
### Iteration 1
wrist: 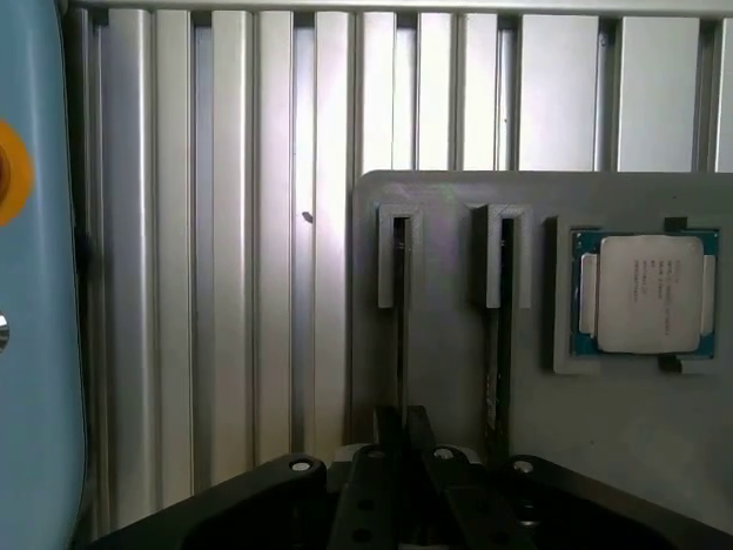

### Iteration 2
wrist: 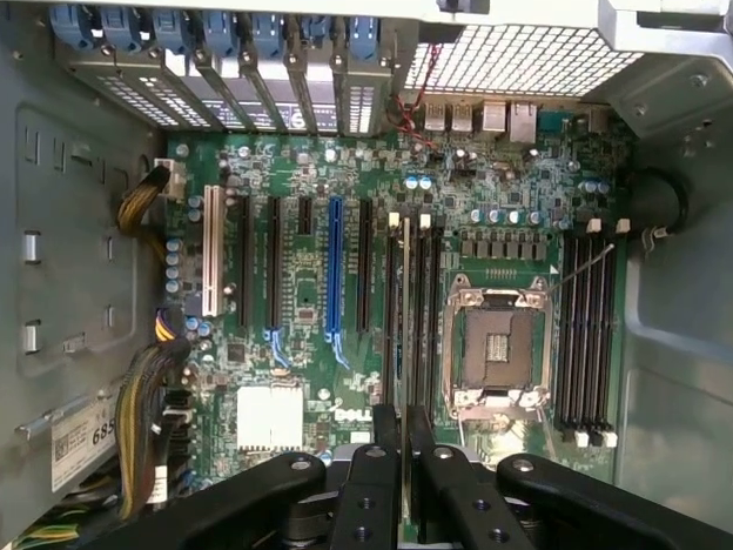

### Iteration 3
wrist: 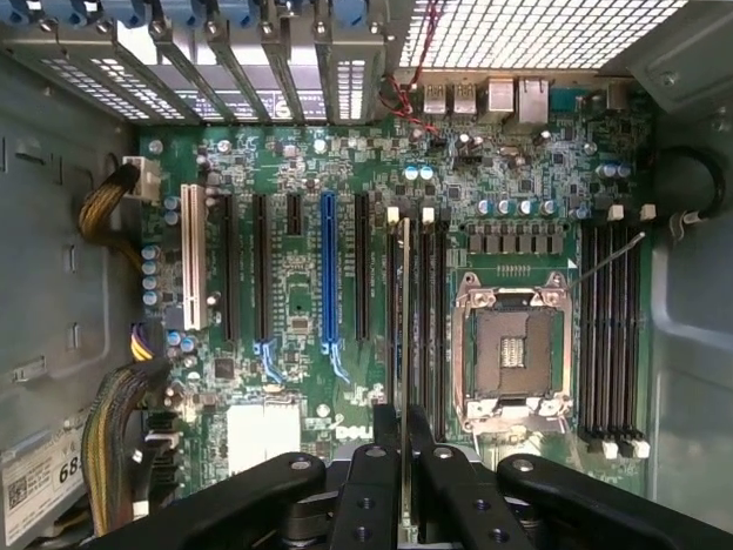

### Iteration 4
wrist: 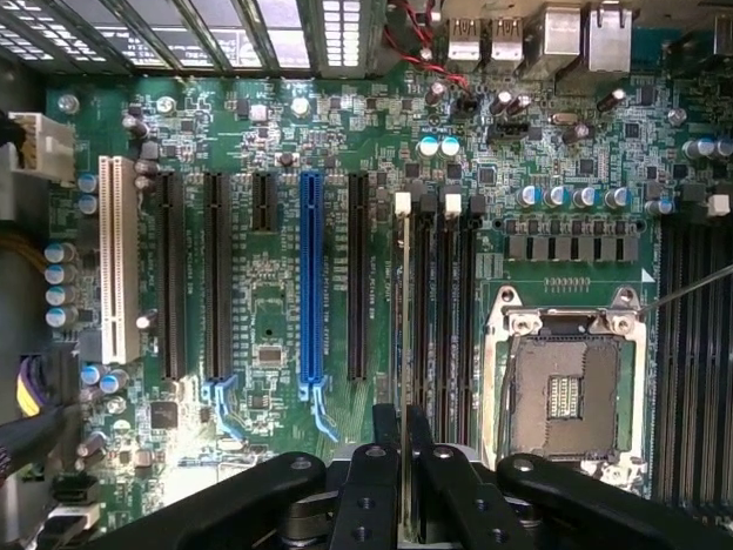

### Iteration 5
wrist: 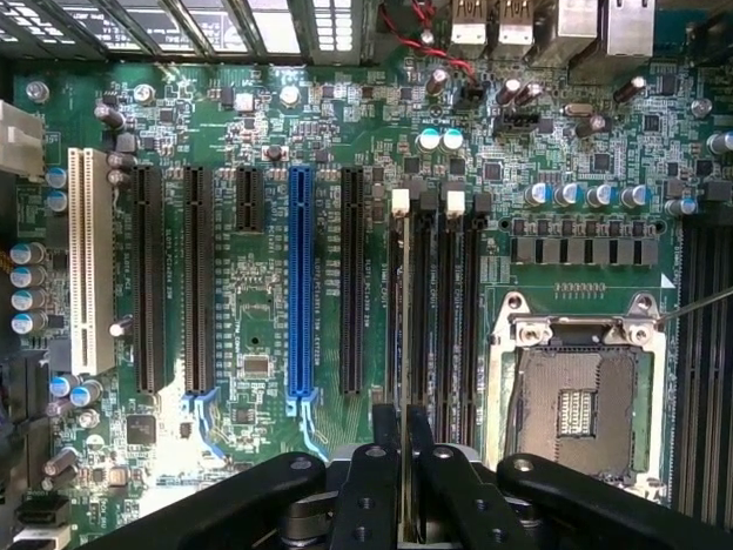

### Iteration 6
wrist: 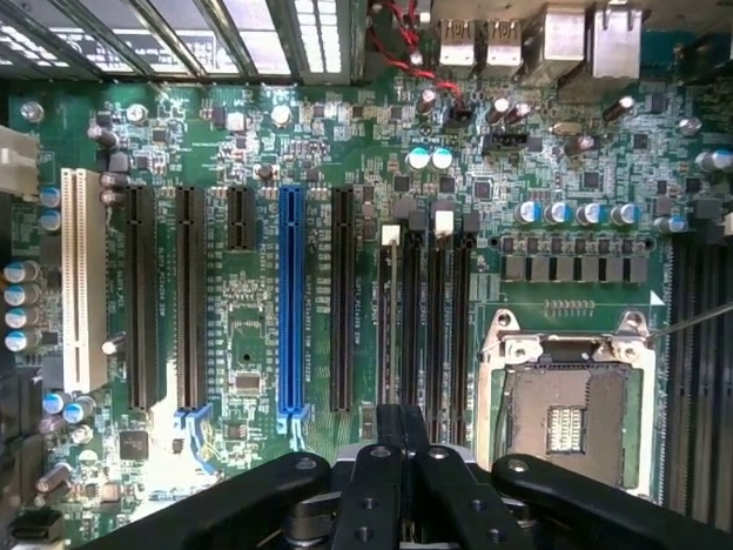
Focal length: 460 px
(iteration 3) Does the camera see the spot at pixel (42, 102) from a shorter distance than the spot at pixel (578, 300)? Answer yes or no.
yes
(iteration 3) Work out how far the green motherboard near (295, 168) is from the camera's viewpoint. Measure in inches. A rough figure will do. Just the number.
11
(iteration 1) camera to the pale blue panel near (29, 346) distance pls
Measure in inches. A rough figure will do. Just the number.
6
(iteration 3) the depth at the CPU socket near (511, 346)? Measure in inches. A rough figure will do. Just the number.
12
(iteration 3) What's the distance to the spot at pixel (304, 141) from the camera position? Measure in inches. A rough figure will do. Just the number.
11
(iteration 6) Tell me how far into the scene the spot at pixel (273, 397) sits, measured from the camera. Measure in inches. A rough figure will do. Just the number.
8
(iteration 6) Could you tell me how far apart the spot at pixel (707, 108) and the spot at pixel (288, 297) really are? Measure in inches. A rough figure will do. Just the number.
8
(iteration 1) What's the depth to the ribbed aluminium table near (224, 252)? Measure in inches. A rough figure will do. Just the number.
7
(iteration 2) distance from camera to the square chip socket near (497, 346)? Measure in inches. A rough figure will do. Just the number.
13
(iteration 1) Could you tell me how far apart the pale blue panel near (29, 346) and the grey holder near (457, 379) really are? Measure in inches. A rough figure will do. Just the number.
6
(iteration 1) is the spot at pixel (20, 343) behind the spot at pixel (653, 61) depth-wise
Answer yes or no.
no
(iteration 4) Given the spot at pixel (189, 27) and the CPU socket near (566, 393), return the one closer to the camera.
spot at pixel (189, 27)
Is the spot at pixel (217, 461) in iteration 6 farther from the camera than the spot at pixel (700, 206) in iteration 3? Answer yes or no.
no
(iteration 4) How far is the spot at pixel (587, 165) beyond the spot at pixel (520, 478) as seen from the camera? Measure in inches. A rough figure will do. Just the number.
4
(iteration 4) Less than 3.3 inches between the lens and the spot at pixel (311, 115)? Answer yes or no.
no
